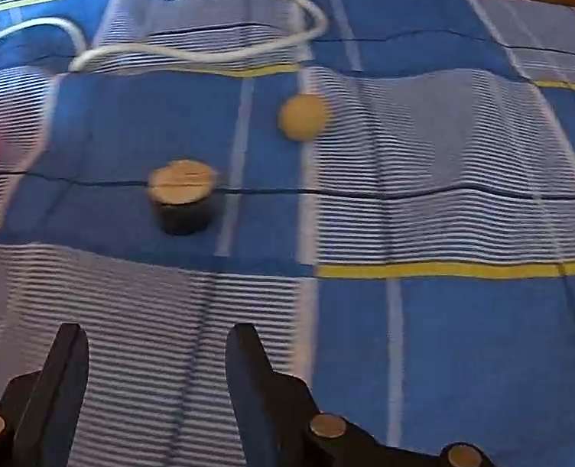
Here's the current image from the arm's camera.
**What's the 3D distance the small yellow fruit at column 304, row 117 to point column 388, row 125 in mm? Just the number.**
51

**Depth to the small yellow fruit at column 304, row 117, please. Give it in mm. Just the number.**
256

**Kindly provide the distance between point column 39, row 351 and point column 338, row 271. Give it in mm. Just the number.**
135

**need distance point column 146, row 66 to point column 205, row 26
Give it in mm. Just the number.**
67

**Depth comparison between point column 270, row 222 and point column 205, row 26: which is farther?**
point column 205, row 26

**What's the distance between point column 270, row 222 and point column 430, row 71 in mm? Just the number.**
164

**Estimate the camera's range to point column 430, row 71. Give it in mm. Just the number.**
296

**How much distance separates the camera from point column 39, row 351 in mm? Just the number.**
176

